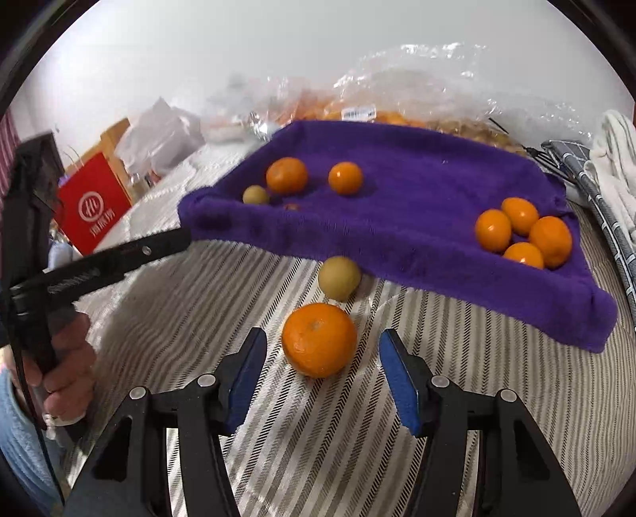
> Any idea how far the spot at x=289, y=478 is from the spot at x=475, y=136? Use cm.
42.3
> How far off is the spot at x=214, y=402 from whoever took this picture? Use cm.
6.6
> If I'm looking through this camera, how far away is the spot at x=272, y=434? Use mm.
106
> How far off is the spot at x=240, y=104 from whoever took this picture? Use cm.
35.3
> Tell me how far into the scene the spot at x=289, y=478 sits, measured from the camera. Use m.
0.090
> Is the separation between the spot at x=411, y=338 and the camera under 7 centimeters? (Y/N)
N
